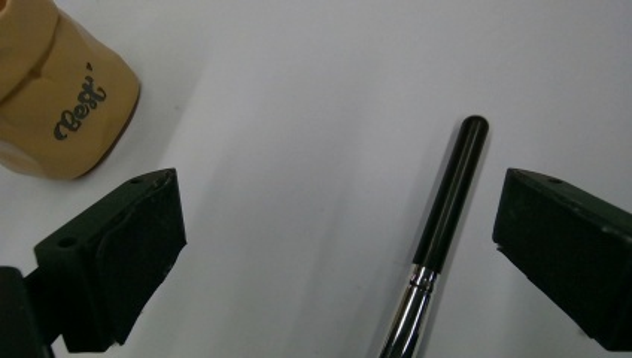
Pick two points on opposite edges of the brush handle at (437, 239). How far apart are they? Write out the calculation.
Physical size ≈ 1.1 cm
Endpoints: (423, 234), (449, 243)
Apparent size = √((449 − 423)² + (243 − 234)²) = 28 px
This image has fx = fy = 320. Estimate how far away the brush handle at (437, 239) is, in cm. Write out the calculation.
Depth = focal length × physical size ÷ apparent size = 320 × 1.1 ÷ 28 = 12.6 cm
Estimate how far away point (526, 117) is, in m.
0.154
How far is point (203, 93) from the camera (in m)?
0.189
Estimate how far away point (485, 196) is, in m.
0.146
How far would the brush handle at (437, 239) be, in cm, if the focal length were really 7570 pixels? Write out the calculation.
Depth = focal length × physical size ÷ apparent size = 7570 × 1.1 ÷ 28 = 297.4 cm
